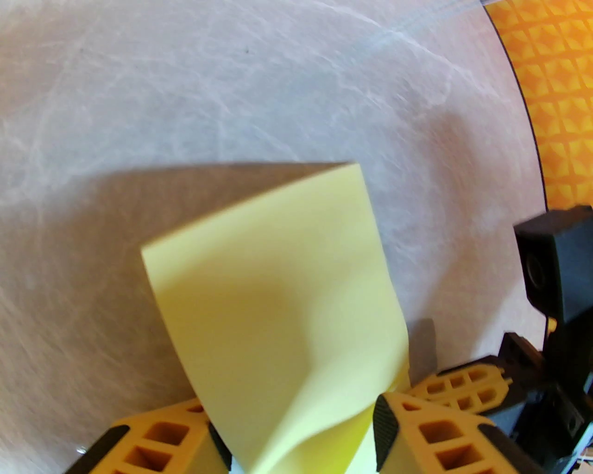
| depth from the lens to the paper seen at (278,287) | 10.6 cm |
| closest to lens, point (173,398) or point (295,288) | point (173,398) |
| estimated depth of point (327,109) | 11.6 cm |
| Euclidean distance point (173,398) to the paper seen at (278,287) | 5.2 cm |
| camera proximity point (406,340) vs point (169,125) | point (169,125) |
